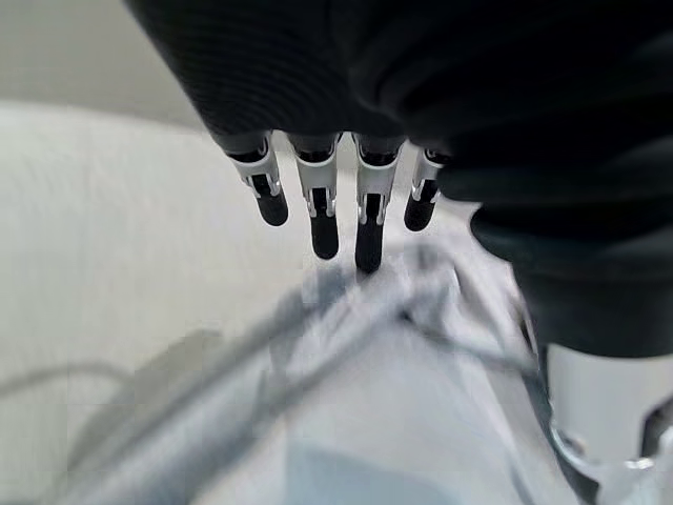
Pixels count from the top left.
How far does the surface at (x=420, y=21) sit from the surface at (x=331, y=471)? (in inches) -> 6.9
Distance between the surface at (x=306, y=457) and the surface at (x=552, y=378) please
(in inches) -> 5.0
Need depth of the surface at (x=306, y=457) from the camera. (in inches) -> 6.3
